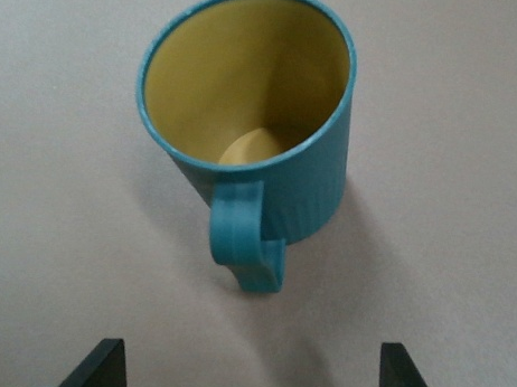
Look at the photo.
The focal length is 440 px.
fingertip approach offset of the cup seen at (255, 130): 98 millimetres.
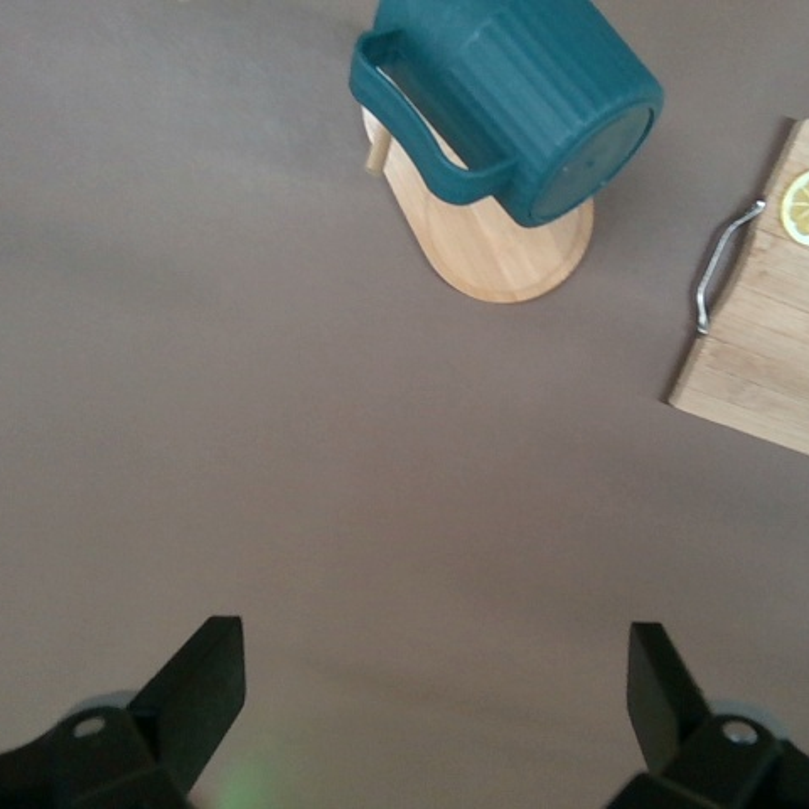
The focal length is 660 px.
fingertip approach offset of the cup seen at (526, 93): 86 millimetres.
